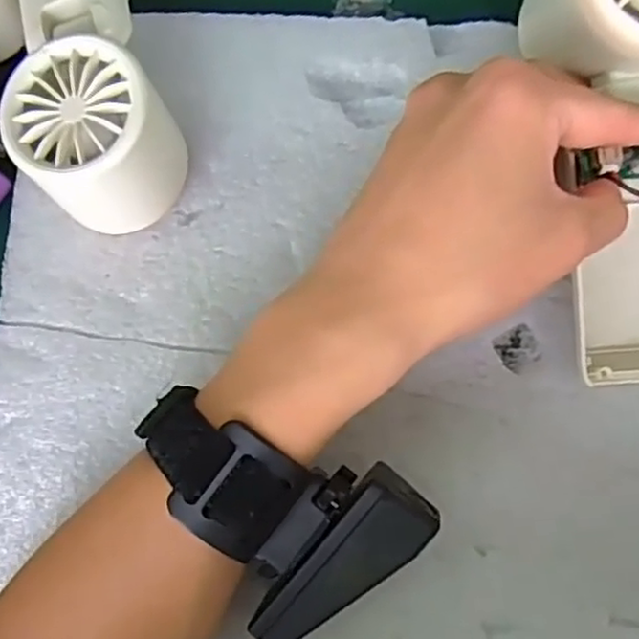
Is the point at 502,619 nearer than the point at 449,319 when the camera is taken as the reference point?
No

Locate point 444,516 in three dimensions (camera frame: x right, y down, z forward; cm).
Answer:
(4.6, 7.5, 26.2)

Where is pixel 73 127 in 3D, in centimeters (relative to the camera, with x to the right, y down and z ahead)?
(-8.5, -6.6, 22.8)

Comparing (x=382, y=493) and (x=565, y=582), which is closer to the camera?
(x=382, y=493)

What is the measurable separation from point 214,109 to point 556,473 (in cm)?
19.9

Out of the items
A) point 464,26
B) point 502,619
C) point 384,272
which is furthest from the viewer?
point 464,26

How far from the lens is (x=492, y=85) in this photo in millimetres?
211

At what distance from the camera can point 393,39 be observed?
0.983 feet

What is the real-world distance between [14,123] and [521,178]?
16.7 cm

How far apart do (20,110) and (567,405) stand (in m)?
0.23

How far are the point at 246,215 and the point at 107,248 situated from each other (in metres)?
0.06

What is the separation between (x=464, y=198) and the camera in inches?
8.12

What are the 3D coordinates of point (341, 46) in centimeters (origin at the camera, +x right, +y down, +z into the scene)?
(0.8, -11.4, 29.9)

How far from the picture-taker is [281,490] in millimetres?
200

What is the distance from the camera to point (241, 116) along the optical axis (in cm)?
28.8

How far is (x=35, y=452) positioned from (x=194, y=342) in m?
0.08

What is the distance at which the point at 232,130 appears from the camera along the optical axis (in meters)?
0.29

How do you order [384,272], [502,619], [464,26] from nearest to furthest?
1. [384,272]
2. [502,619]
3. [464,26]

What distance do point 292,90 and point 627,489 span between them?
0.20m

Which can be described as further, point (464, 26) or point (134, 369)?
point (464, 26)

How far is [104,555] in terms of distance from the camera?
20.5cm

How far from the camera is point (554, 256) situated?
0.22 m

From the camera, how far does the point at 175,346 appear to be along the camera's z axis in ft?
0.88
